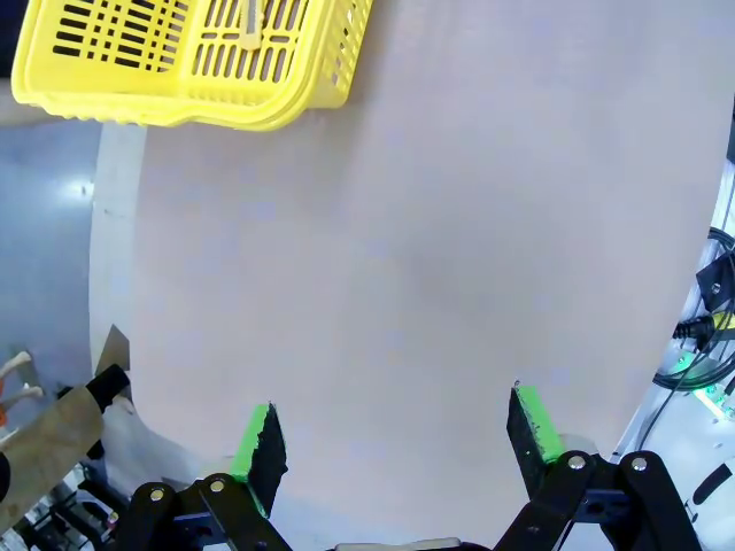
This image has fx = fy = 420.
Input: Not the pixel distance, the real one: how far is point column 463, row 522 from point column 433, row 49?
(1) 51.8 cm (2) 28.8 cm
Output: 1
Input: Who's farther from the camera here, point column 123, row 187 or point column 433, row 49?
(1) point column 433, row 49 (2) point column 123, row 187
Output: 2
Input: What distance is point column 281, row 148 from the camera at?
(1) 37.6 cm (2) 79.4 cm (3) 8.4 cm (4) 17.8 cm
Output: 1
